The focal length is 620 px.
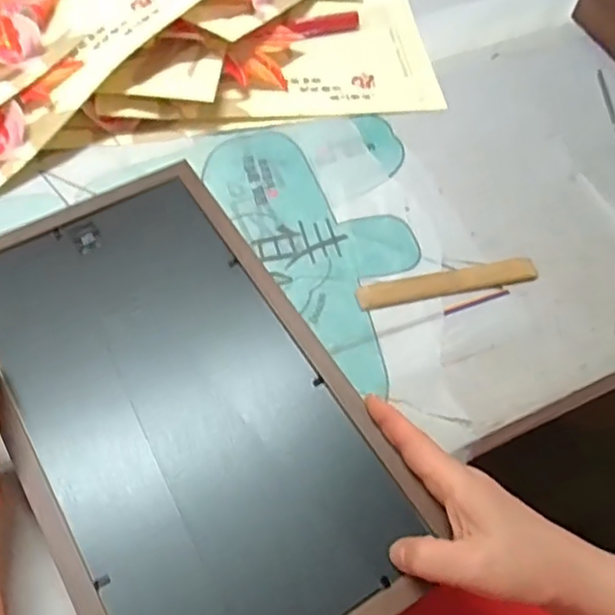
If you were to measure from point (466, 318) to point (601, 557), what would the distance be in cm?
19.6

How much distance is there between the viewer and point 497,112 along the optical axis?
62.1 centimetres

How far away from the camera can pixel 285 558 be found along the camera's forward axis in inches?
13.45

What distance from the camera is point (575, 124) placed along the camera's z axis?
0.61 m

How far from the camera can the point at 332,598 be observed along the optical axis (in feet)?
1.09

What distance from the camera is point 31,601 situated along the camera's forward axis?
35.4 cm

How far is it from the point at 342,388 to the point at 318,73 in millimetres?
362

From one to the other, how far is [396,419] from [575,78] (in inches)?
17.74

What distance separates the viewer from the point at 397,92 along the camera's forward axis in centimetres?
62.2

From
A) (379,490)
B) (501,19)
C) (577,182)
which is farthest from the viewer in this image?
(501,19)

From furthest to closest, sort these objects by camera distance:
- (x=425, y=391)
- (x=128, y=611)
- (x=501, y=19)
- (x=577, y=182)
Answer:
(x=501, y=19)
(x=577, y=182)
(x=425, y=391)
(x=128, y=611)

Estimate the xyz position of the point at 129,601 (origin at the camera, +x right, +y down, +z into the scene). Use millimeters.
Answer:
(-96, 158, 319)

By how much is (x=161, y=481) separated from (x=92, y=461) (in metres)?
0.04

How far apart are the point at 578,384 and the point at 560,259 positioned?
0.364ft

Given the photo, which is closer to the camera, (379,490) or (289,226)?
(379,490)

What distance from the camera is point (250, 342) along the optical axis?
41.1 centimetres

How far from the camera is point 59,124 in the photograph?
53.5 centimetres

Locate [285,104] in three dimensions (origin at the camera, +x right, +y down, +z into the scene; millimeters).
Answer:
(-21, -187, 597)

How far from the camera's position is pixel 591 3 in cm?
67.7

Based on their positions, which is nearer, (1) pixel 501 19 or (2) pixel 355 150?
(2) pixel 355 150

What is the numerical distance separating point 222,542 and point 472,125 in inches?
17.86

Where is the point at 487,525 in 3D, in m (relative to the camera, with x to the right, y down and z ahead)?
(0.094, 0.116, 0.326)

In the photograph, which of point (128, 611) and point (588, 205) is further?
point (588, 205)
